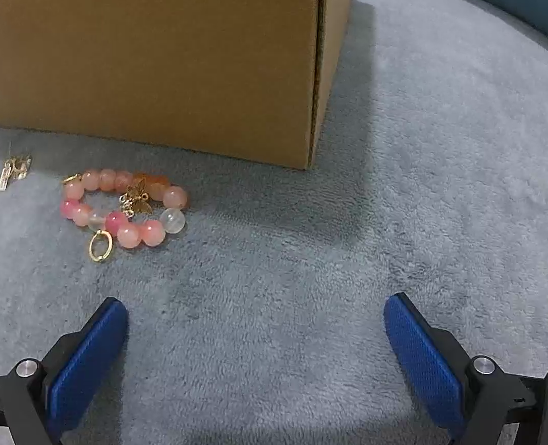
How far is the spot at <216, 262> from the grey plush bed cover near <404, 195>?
7.3 cm or so.
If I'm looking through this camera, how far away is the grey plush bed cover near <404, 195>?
Looks like 11.3 cm.
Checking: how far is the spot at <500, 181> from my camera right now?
It's roughly 11.5 cm from the lens.
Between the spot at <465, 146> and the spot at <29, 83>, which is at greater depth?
Looks like the spot at <465, 146>.
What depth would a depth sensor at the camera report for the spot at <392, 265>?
That's 9.9 cm.
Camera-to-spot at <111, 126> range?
It's about 11.8 cm away.
